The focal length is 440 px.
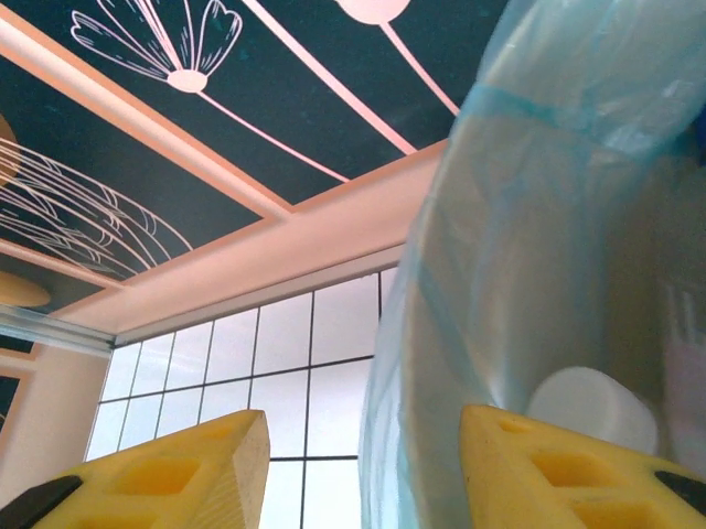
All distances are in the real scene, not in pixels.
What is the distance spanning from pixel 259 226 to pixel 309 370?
179 millimetres

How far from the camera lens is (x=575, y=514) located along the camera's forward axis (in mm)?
54

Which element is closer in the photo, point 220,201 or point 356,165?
point 356,165

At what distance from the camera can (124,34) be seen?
0.943 feet

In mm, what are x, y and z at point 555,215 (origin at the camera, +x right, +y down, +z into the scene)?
(76, -20, 162)

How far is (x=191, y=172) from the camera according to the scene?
41.6 cm

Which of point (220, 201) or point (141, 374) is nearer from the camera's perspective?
point (220, 201)

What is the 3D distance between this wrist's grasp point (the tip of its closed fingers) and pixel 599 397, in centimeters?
8.5

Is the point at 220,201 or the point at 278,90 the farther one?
the point at 220,201

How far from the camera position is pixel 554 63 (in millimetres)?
133

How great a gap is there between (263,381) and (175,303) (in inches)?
10.12

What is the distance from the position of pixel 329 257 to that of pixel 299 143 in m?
0.204

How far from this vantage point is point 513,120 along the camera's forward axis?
13.9cm

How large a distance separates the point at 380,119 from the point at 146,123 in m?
0.194

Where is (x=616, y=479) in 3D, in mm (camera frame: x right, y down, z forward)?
(38, 30, 62)

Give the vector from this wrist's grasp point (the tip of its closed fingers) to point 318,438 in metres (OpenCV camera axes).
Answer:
(-0.039, 0.149, 0.378)

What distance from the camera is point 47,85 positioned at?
326 millimetres

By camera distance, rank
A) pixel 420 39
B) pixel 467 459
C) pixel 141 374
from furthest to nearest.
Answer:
pixel 141 374 > pixel 420 39 > pixel 467 459

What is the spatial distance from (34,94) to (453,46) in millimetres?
318

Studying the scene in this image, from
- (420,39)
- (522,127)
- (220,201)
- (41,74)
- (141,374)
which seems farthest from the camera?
(141,374)

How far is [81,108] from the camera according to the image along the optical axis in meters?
0.346

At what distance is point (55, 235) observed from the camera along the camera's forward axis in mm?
528

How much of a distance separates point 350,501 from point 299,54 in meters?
0.395

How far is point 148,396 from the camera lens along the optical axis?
69.5cm

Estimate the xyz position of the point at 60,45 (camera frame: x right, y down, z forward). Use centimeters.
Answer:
(-20.0, -15.3, 29.6)

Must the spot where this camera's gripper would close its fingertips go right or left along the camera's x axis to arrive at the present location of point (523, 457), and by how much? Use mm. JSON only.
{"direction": "right", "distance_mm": 24}

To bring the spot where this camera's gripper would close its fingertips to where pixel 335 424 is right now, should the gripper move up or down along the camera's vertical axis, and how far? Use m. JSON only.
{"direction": "down", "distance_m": 0.132}
